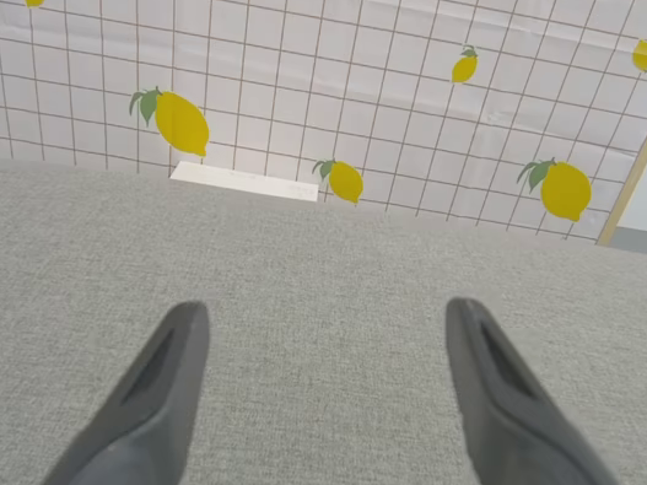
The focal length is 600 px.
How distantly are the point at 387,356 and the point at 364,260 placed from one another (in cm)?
8.3

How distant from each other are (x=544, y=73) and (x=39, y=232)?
0.709 meters

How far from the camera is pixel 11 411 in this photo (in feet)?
0.696

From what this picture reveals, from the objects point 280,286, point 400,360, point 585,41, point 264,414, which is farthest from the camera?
point 585,41

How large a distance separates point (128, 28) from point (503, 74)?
50.4cm

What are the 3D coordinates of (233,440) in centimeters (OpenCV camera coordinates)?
(-3.3, 7.2, 21.6)

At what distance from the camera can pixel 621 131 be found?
33.86 inches

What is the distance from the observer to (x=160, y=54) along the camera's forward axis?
830 mm

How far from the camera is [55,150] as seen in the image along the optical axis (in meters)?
0.901

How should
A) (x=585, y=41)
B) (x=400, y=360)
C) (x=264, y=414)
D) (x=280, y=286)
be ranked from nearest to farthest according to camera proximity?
(x=264, y=414)
(x=400, y=360)
(x=280, y=286)
(x=585, y=41)

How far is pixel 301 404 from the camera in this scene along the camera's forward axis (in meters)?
0.236

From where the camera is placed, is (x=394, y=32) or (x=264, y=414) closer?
(x=264, y=414)

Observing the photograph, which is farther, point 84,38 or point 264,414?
point 84,38

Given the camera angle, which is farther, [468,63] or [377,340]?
[468,63]

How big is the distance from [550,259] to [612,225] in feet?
2.026

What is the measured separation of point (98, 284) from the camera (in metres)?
0.284

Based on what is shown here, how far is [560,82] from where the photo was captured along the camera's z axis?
829mm

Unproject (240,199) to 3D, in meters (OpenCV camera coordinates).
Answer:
(-0.057, -0.029, 0.411)

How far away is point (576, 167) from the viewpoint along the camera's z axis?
2.915 feet

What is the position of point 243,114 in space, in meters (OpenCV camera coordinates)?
(-0.113, -0.181, 0.868)

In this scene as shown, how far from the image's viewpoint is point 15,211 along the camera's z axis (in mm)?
337

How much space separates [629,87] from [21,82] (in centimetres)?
83.7

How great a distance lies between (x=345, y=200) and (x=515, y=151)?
25.1 cm
